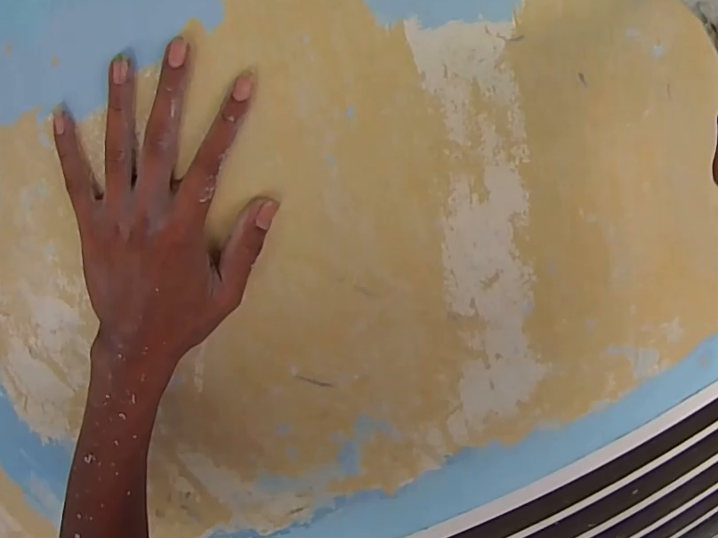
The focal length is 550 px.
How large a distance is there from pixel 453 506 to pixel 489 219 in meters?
0.305

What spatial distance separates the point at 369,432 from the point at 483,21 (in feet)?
1.055

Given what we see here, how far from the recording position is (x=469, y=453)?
47.3cm

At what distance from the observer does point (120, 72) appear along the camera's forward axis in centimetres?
28.7

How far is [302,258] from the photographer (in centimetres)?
36.1

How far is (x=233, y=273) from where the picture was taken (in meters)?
0.336

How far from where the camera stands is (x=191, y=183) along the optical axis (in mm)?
310

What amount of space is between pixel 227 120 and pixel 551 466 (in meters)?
0.440

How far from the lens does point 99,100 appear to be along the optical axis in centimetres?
29.5

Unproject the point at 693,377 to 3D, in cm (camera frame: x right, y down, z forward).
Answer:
(34.2, 12.7, 49.4)

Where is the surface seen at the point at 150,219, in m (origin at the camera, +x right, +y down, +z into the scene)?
(-0.127, -0.024, 0.310)

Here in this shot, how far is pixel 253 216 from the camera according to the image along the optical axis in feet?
1.086

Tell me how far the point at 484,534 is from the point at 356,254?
0.390 m

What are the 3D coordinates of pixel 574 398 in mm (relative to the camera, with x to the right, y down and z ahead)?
(190, 123, 465)

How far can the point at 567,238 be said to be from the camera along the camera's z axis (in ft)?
1.269

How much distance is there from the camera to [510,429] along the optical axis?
464 millimetres
